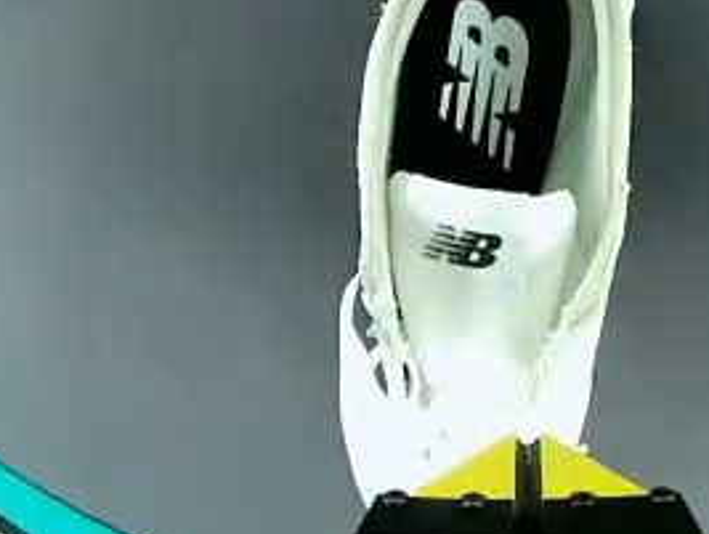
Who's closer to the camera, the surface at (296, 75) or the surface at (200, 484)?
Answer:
the surface at (296, 75)
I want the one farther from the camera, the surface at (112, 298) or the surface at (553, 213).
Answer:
the surface at (112, 298)
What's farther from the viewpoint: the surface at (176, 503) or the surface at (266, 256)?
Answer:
the surface at (176, 503)
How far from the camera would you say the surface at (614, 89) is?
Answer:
14.2cm
